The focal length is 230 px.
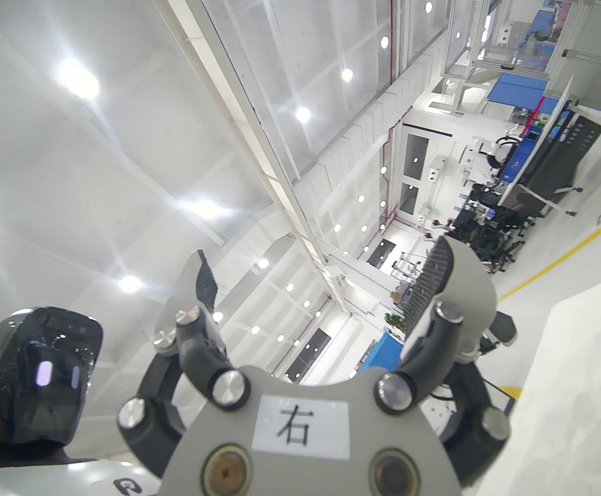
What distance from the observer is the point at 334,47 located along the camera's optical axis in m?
4.782

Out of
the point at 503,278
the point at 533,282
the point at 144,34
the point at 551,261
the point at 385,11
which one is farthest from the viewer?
the point at 385,11

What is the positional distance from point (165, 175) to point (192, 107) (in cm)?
124.3

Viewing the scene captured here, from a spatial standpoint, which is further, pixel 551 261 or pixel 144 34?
pixel 144 34

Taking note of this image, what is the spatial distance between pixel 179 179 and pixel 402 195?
24.987ft

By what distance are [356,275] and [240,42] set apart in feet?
19.001

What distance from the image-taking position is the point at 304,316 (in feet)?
26.093

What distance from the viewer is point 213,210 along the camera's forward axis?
4651mm

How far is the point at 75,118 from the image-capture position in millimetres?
2730

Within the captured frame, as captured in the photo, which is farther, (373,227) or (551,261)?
(373,227)

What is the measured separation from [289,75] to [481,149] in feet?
12.122

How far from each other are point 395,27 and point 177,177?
6.652 metres

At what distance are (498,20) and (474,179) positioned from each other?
251.6cm

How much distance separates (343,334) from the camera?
7.425 m

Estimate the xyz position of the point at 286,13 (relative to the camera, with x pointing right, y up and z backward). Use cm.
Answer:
(-33.1, 401.3, -381.2)

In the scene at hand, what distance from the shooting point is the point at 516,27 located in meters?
2.285

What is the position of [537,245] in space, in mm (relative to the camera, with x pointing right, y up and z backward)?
(3222, -136, -2913)

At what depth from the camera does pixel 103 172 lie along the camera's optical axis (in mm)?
3231

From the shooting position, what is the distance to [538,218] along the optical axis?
3431 mm

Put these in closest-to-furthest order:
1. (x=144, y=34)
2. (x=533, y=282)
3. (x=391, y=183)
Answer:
(x=533, y=282) < (x=144, y=34) < (x=391, y=183)

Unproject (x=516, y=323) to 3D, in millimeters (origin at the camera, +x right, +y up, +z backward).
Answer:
(2386, -993, -2372)

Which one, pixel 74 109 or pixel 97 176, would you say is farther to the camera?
pixel 97 176

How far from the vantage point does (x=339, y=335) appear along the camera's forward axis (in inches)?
292.66
